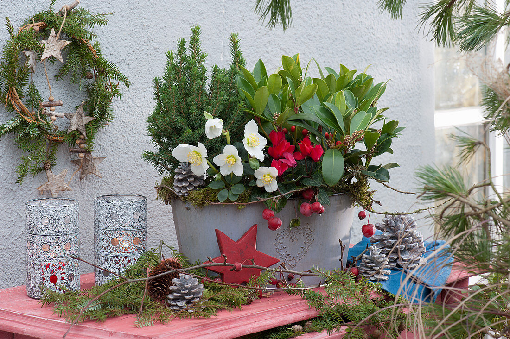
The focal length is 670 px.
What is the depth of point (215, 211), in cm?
129.4
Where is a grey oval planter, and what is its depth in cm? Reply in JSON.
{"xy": [269, 241], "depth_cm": 131.9}
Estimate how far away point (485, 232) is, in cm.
102.5
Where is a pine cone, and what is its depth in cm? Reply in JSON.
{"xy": [400, 241], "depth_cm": 139.8}
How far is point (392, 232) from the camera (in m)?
1.432
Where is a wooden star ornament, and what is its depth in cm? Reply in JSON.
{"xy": [240, 256], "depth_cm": 128.4}
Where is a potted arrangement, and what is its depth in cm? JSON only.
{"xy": [266, 153], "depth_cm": 137.2}
